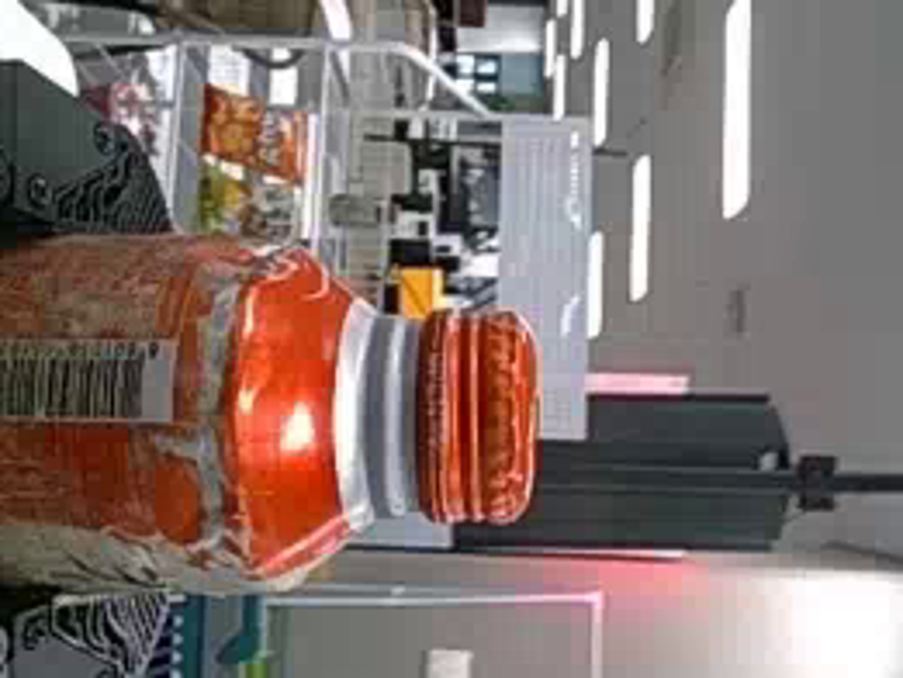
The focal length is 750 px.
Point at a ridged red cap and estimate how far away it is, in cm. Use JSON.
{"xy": [479, 351], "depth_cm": 13.5}
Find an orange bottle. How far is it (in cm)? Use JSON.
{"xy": [133, 413], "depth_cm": 12.1}
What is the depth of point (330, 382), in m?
0.130
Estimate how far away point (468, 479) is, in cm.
13.4
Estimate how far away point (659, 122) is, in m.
5.970
